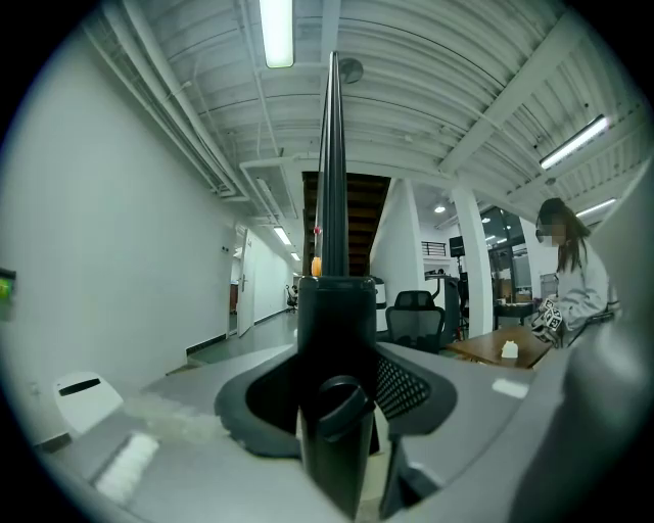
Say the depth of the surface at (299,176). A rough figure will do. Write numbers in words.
one hundred ninety-one centimetres
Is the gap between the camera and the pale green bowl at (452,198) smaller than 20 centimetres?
not found
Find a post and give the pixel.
(334,328)
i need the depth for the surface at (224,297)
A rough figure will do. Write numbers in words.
two hundred thirty-eight centimetres
